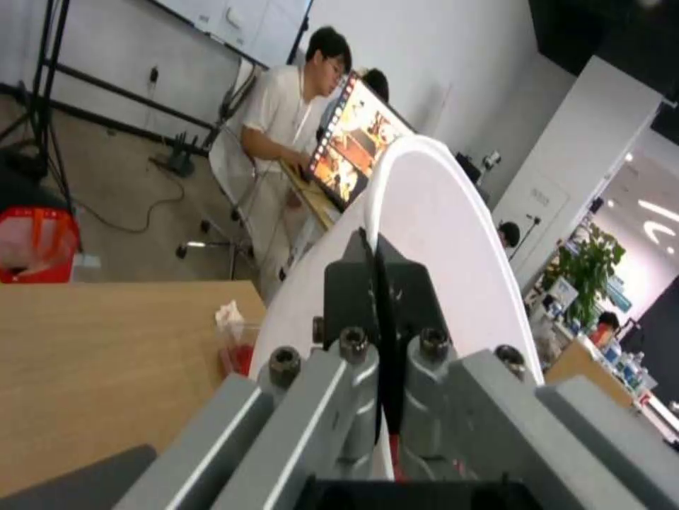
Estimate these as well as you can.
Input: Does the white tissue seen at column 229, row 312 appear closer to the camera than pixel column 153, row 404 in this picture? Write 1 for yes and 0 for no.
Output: 0
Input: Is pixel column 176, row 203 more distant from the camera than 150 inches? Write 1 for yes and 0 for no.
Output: 0
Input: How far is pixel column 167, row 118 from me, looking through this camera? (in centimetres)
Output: 280.8
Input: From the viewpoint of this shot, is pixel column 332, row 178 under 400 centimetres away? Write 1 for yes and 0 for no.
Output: 1
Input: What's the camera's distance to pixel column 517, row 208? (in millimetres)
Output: 4912
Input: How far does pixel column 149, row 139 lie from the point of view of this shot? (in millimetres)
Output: 2816
